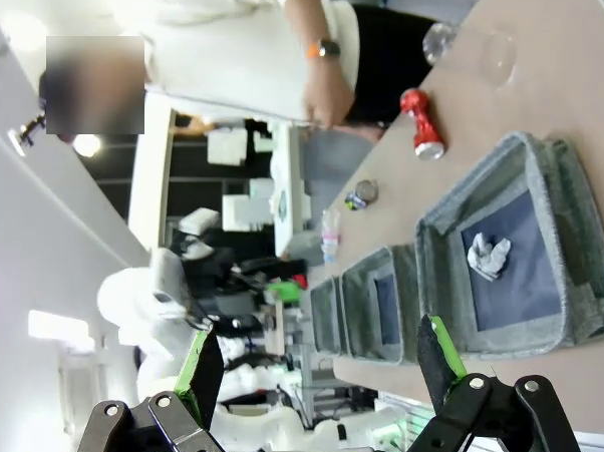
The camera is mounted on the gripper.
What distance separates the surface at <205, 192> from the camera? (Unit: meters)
6.628 meters
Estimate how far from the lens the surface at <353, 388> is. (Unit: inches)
102.4 inches
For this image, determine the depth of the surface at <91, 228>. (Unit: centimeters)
325.3 centimeters
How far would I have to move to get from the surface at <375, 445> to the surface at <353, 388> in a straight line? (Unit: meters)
1.754 meters
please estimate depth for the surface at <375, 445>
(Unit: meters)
0.954 meters
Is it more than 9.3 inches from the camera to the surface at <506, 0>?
Yes
